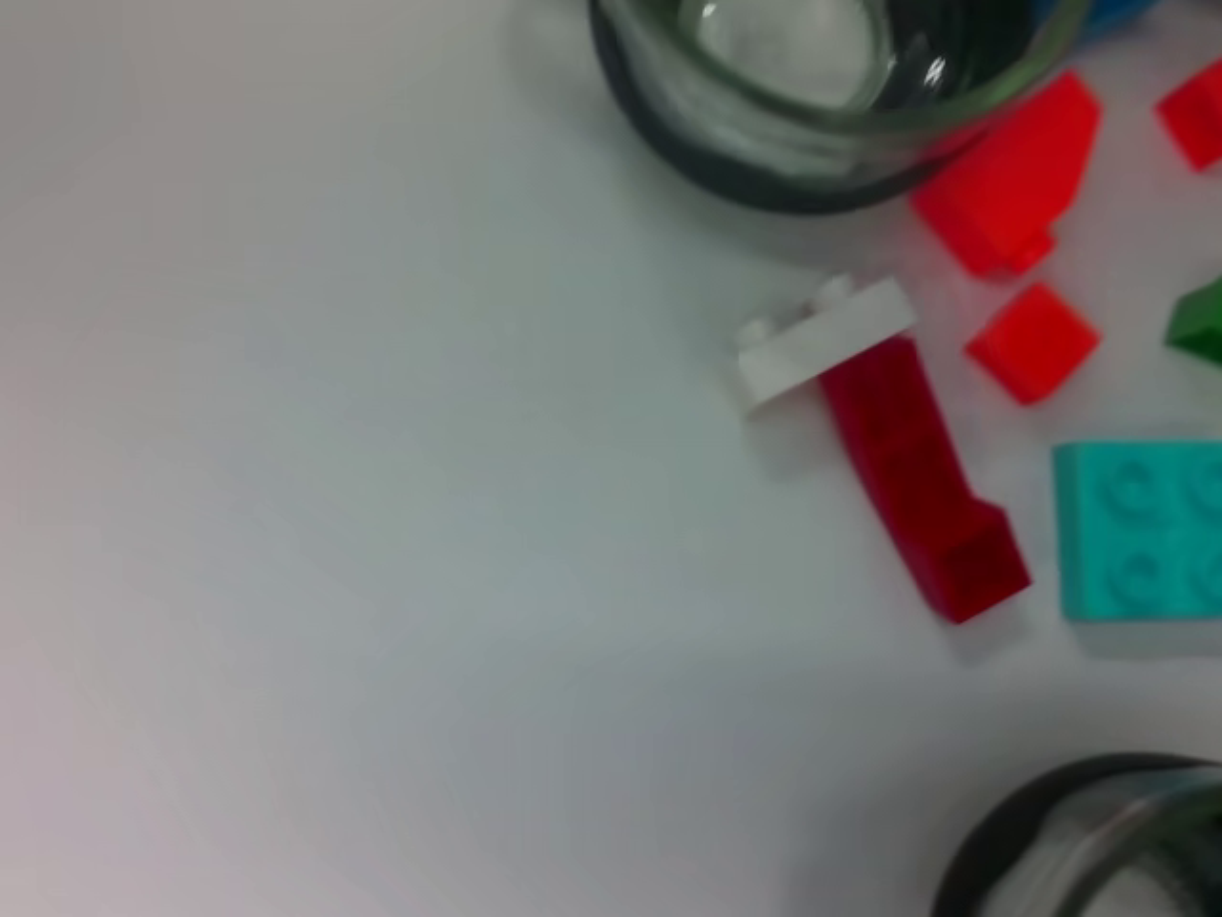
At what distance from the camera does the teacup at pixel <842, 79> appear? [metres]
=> Maybe 0.220 m.
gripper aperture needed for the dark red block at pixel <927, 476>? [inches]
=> Roughly 0.6 in.
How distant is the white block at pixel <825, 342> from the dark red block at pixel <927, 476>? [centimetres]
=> Around 3.0 cm, point to point.
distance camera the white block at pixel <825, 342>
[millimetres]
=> Maybe 209 mm.
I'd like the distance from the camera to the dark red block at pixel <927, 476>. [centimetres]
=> It's about 20.4 cm away.
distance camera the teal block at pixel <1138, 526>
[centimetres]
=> Roughly 20.9 cm.
